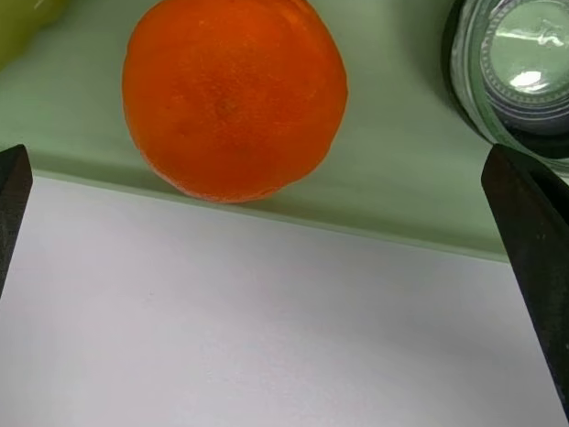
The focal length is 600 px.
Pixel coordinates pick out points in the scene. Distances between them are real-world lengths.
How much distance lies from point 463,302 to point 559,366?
0.162m

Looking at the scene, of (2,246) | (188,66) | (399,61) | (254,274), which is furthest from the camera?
(254,274)

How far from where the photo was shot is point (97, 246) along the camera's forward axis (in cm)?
25.5

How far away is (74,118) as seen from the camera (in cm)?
23.9

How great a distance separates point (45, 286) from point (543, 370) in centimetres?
21.7

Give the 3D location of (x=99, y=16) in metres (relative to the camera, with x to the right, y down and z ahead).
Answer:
(-0.074, -0.079, 0.228)

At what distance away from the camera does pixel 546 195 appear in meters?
0.110

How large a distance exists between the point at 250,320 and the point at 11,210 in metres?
0.169

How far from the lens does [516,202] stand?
11.4cm

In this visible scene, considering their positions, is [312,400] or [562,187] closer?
[562,187]

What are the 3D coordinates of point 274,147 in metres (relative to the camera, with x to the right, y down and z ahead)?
(-0.003, -0.019, 0.173)

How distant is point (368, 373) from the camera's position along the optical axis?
26.8 cm

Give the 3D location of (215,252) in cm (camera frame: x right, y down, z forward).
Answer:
(-3.0, 1.7, 25.4)

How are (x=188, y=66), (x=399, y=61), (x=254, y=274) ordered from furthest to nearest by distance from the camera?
(x=254, y=274) → (x=399, y=61) → (x=188, y=66)

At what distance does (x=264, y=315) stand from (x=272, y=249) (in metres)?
0.031

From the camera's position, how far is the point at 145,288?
10.22 inches

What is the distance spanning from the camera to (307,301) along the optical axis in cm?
25.9

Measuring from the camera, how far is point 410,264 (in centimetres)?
25.4

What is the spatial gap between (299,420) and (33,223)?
0.149m

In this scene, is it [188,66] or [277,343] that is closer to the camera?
[188,66]

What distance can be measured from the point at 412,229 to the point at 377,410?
84 mm

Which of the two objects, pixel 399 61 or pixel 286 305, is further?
pixel 286 305

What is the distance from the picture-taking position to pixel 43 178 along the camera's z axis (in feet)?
0.810
